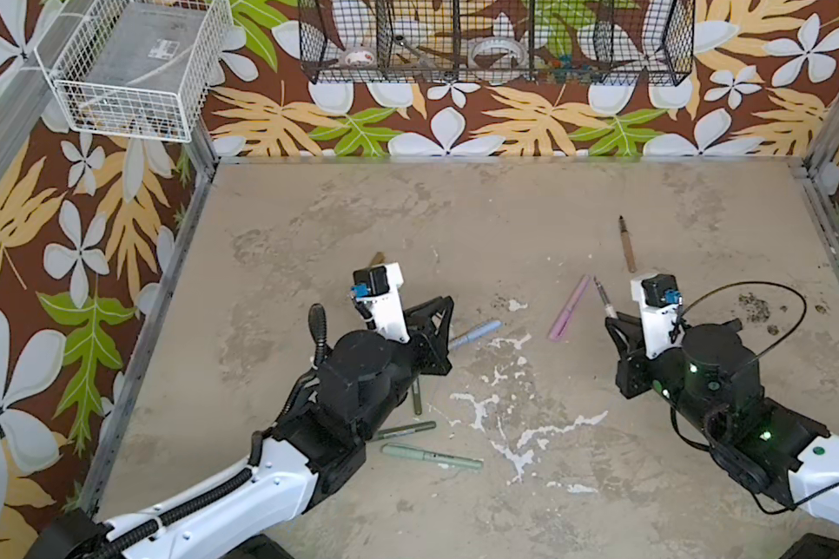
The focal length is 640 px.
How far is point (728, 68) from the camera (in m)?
1.097
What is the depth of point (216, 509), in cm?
50.6
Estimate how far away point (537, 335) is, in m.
0.988
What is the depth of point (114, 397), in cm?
96.8
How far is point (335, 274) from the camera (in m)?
1.060
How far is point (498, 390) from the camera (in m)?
0.936
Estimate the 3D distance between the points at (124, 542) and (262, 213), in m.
0.764
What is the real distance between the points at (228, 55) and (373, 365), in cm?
70.6
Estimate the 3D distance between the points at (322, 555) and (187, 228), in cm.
65.3
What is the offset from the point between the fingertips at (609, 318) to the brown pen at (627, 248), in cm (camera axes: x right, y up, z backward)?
8.7, 8.1, -27.4
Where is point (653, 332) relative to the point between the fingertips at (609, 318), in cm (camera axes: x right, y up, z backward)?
2.8, 0.1, 10.7
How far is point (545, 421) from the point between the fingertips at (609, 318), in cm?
19.4
